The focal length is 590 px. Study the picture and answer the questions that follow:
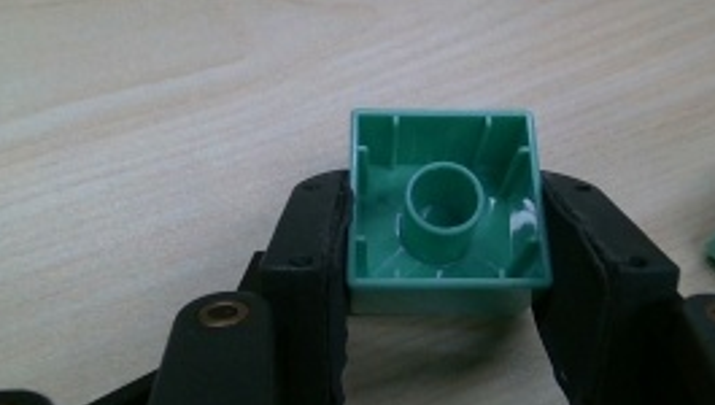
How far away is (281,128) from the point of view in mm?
127

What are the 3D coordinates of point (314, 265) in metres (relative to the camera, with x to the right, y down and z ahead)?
(-0.005, 0.008, 0.075)

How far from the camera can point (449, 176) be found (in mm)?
94

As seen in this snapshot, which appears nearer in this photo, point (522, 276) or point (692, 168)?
point (522, 276)

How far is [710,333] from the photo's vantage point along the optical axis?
0.064 metres

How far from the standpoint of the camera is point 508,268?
93 mm

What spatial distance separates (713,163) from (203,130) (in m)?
0.112

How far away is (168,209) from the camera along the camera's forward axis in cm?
11.9

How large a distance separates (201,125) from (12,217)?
0.132ft

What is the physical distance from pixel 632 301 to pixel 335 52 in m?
0.089

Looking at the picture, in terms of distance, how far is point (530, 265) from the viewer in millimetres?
91

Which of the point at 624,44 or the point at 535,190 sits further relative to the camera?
the point at 624,44

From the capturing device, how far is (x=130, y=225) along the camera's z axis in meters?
0.118

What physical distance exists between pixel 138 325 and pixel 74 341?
0.45 inches

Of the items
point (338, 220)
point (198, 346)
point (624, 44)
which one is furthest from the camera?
point (624, 44)

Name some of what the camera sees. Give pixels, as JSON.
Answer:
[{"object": "small green brick", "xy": [441, 222]}]

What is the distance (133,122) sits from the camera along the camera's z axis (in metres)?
0.127

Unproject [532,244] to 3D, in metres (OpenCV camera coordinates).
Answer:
(0.027, 0.006, 0.089)
